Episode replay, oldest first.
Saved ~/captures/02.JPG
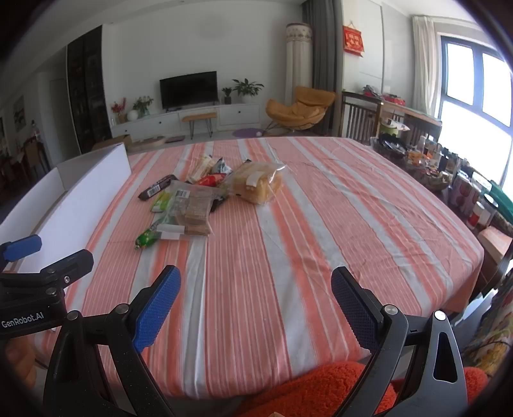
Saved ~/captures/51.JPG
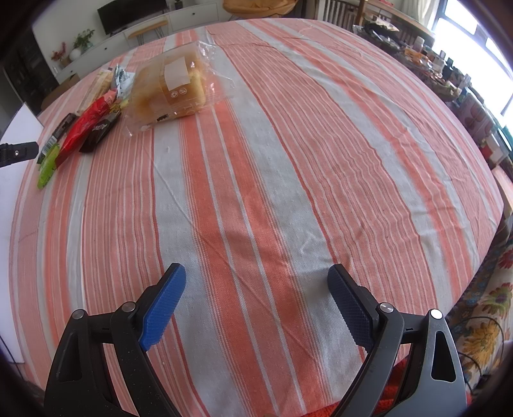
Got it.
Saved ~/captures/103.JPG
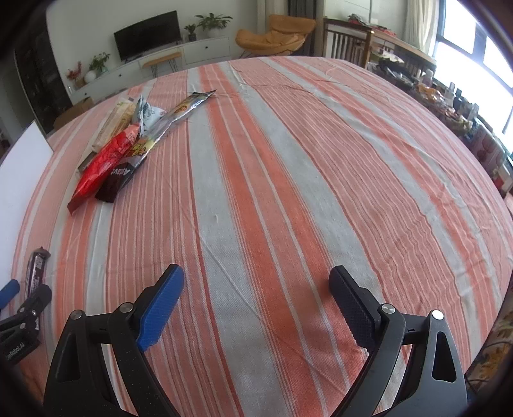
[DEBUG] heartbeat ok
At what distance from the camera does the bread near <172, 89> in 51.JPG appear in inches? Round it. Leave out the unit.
5
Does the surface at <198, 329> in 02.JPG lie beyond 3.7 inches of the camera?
Yes.
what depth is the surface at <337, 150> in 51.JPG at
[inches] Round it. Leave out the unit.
6
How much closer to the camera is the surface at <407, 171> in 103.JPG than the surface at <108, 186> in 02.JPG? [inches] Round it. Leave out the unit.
8
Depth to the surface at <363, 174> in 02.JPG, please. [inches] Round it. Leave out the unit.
18
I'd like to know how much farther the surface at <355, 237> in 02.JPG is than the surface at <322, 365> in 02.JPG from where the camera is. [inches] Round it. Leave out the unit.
6
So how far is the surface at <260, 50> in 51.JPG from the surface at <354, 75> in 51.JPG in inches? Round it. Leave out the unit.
6
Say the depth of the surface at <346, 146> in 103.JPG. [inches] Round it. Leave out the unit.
7
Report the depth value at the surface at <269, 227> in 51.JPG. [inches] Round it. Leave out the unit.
5
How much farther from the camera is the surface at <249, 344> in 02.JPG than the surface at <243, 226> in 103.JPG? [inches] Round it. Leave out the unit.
1
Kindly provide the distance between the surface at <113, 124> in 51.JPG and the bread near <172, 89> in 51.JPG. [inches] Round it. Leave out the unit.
4
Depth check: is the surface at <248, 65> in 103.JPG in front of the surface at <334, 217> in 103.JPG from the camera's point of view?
No.
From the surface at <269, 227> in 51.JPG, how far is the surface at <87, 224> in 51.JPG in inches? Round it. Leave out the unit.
6
